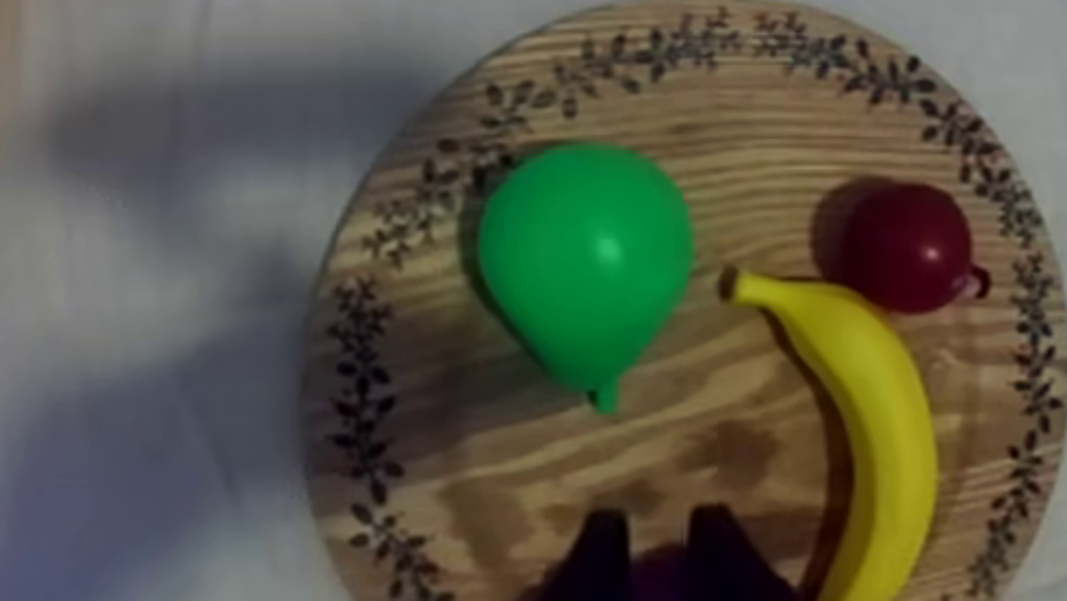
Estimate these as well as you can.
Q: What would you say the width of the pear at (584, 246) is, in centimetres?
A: 7.0
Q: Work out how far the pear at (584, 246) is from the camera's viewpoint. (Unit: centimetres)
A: 25.7
